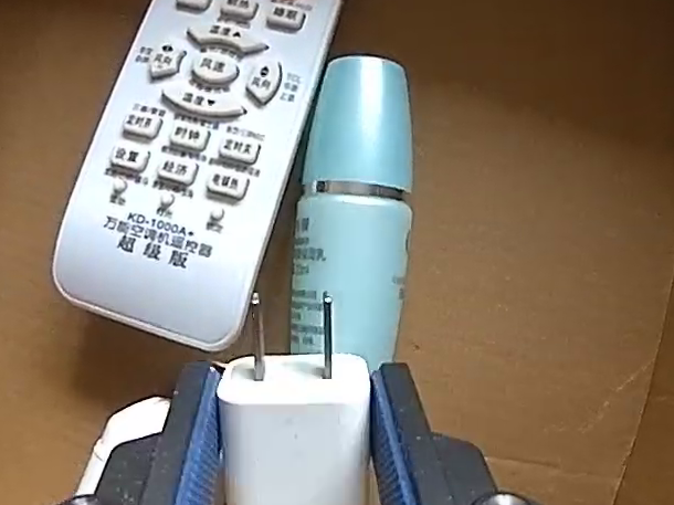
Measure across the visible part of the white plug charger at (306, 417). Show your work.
Physical size ≈ 2.4 cm
Endpoints: (220, 417), (368, 417)
Size in the image = 368 - 220 = 148 px
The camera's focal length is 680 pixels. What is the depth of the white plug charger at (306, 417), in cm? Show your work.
Depth = focal length * physical size / size in the image = 680 * 2.4 / 148 = 11.0 cm
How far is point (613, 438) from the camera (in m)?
0.156
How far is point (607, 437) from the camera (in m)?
0.156
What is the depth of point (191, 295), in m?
0.146
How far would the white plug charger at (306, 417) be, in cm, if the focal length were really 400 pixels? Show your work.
Depth = focal length * physical size / size in the image = 400 * 2.4 / 148 = 6.5 cm
